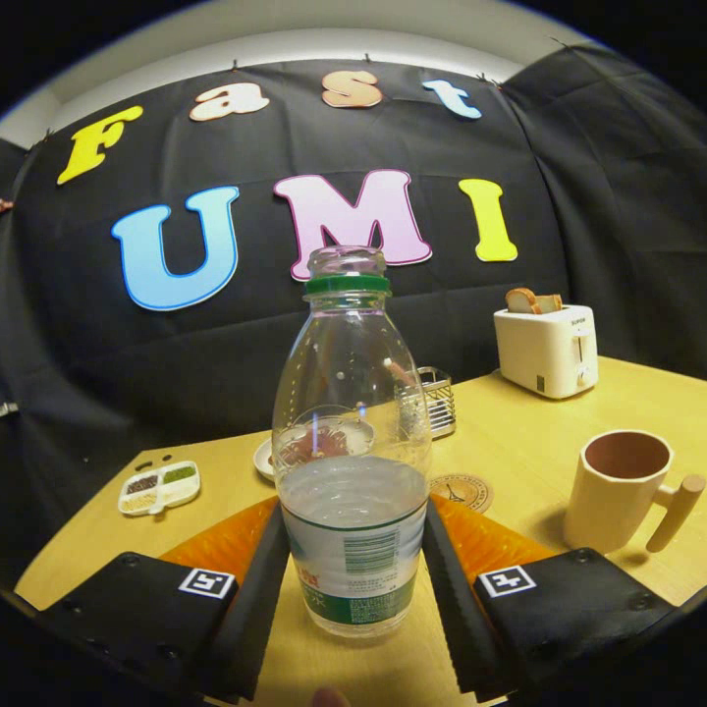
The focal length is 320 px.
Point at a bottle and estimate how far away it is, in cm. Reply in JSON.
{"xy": [351, 433], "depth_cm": 10.1}
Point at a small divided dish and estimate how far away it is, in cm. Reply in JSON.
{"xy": [163, 487], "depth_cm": 39.7}
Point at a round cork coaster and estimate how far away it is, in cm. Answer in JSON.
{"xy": [460, 487], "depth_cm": 34.3}
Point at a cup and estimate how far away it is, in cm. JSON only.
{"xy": [625, 455], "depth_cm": 20.8}
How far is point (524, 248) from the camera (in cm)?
86.4
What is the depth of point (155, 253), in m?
0.550
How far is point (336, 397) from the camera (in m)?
0.101
